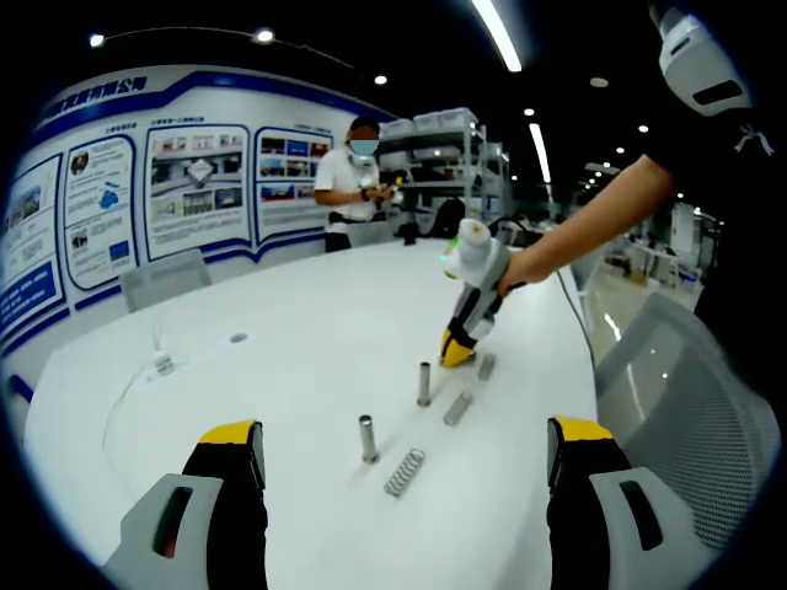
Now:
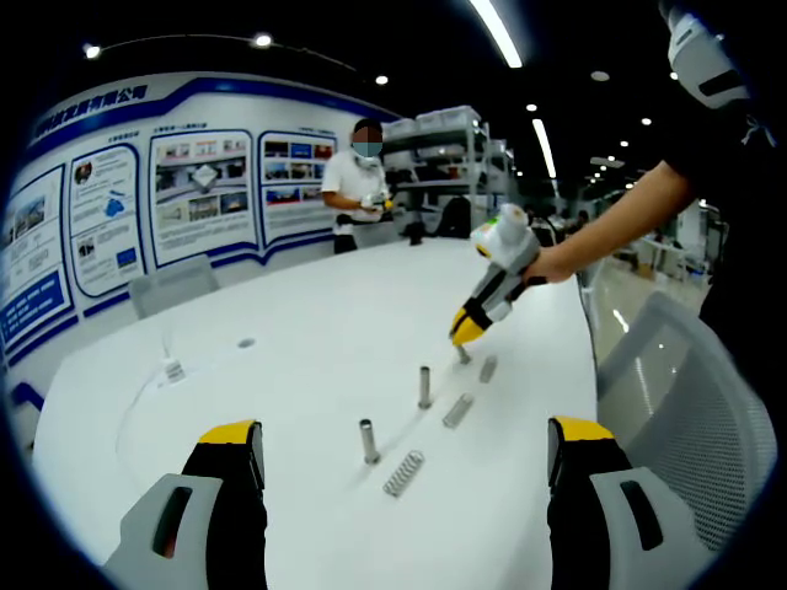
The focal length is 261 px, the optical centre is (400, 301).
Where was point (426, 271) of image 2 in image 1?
[420, 270]
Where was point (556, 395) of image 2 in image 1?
[555, 394]
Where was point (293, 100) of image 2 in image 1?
[291, 97]
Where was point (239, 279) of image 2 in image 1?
[232, 275]
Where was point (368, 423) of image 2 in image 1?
[368, 419]
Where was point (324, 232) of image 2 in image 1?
[317, 231]
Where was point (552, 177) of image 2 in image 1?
[547, 182]
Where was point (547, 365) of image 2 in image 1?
[545, 365]
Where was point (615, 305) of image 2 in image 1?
[606, 309]
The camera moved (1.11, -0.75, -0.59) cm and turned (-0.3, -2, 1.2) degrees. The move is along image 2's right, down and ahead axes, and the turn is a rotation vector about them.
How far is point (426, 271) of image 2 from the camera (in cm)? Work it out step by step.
Match in image 1: (420, 270)
Lens distortion: small
Corrected for the turn = (420, 270) rotated by (0.3, 2, -1.2) degrees = (429, 268)
Shift in x = 429 - 426 = 3 px, too small to triangulate
Estimated depth ≈ 95.7 cm
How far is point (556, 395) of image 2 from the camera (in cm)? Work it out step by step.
Match in image 1: (555, 394)
Lens distortion: too large to triangulate
Estimated depth ≈ 29.6 cm
